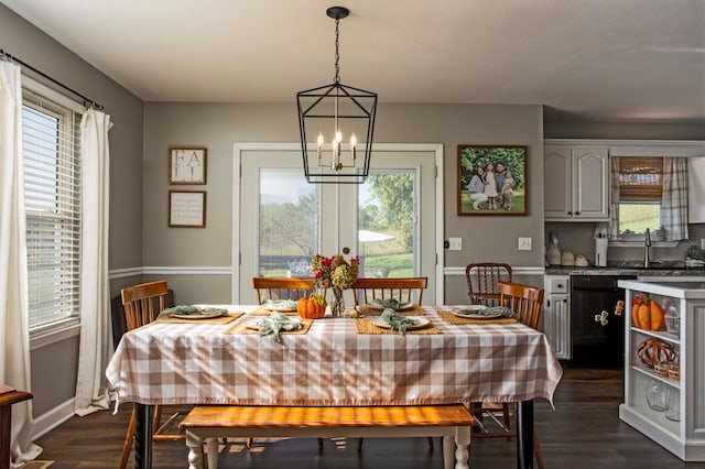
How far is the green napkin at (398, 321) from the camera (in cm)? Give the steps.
Edges: (382, 311), (415, 325)
Physical size ≈ 16.2 cm
Size in the image = √((415 - 382)² + (325 - 311)²) = 36 px
Focal length ≈ 490 px
Depth = focal length × physical size / size in the image = 490 × 16.2 / 36 = 220.5 cm
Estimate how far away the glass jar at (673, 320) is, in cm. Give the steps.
Edges: (672, 305), (672, 334)
Physical size ≈ 16.8 cm
Size in the image = 334 - 305 = 29 px
Depth = focal length × physical size / size in the image = 490 × 16.8 / 29 = 283.9 cm
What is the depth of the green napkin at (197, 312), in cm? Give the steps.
Edges: (160, 312), (228, 312)
Physical size ≈ 34.4 cm
Size in the image = 228 - 160 = 68 px
Depth = focal length × physical size / size in the image = 490 × 34.4 / 68 = 247.9 cm
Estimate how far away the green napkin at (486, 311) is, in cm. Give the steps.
Edges: (452, 312), (513, 312)
Physical size ≈ 31.7 cm
Size in the image = 513 - 452 = 61 px
Depth = focal length × physical size / size in the image = 490 × 31.7 / 61 = 254.6 cm
